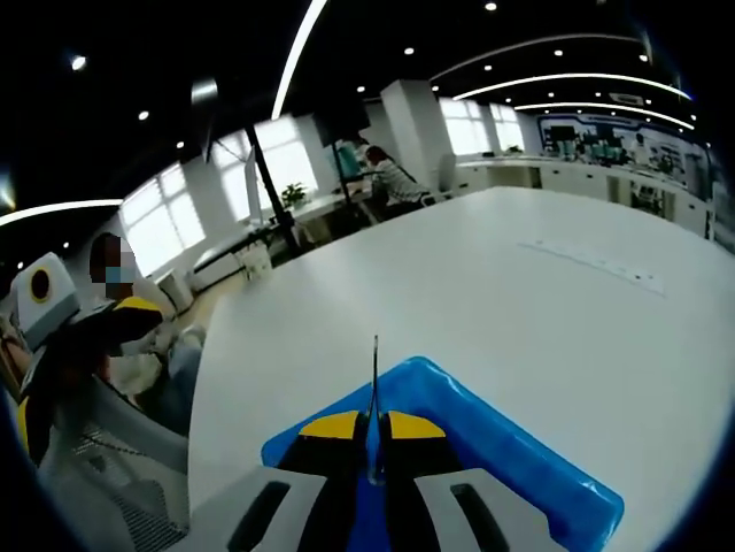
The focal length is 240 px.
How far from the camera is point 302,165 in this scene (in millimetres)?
3666

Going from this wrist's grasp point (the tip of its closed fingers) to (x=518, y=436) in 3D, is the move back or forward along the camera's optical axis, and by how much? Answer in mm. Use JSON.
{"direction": "back", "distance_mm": 40}

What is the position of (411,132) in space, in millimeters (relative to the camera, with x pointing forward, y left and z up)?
(3146, -651, 2568)

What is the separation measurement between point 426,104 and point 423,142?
0.750m

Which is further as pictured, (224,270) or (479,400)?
(224,270)

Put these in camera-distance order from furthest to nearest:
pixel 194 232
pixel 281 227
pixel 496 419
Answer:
pixel 194 232
pixel 281 227
pixel 496 419

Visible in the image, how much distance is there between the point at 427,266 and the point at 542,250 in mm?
208

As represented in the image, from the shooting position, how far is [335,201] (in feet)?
6.451

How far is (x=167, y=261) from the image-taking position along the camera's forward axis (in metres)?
3.085

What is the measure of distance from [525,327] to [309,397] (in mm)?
227

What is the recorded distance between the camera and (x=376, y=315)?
305 millimetres

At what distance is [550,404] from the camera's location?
133 millimetres

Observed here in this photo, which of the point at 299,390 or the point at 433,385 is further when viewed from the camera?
the point at 299,390

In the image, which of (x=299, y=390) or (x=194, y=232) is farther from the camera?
(x=194, y=232)

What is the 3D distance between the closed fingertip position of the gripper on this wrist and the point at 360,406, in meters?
0.018

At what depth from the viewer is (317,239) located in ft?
9.012

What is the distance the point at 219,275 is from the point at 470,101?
21.371ft

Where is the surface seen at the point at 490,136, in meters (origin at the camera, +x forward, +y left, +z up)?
(4.426, -2.947, 3.904)

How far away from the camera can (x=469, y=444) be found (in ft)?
0.406

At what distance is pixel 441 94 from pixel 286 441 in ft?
18.863

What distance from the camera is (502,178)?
2.487 meters

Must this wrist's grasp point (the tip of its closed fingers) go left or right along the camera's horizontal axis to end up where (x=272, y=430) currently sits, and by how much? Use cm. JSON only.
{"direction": "left", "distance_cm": 9.3}

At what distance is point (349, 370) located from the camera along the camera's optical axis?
233 millimetres

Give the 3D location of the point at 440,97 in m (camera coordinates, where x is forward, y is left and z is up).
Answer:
(3.645, -1.470, 4.170)

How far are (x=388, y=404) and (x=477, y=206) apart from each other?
690 mm

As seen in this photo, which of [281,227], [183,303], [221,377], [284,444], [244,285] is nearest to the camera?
[284,444]

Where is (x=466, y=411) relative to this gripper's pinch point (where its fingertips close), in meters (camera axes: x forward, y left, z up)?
(-0.008, -0.050, -0.003)
